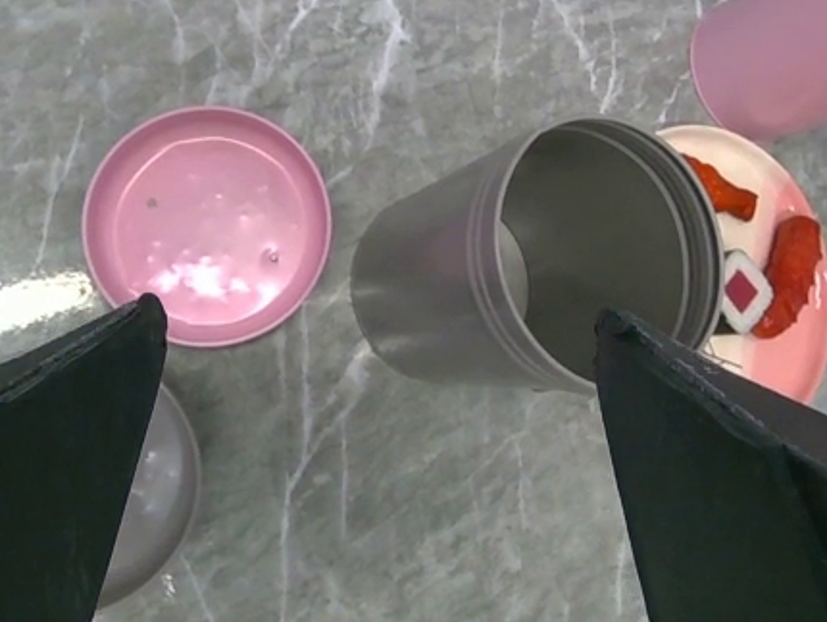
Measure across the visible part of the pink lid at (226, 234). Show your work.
Physical size ≈ 11.3 cm
Edge pixels: (105, 157), (311, 289)
Size in the image = √((311 - 105)² + (289 - 157)²) = 245 px
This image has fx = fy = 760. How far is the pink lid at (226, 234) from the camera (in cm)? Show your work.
Distance = focal length · physical size / size in the image = 760 · 11.3 / 245 = 35.1 cm
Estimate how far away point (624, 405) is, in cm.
12.8
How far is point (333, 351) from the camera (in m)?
0.392
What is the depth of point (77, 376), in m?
0.111
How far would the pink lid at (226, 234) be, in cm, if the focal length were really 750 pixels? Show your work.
Distance = focal length · physical size / size in the image = 750 · 11.3 / 245 = 34.6 cm
